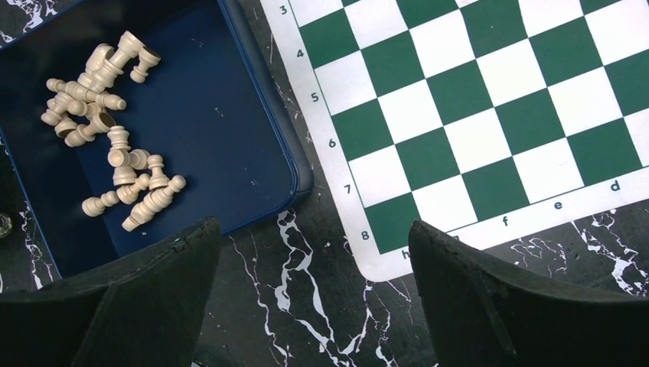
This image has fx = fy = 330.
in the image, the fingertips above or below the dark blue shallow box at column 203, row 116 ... below
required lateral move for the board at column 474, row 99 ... right
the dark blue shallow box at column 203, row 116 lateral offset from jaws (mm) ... 90 to the left
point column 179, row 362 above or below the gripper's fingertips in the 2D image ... below
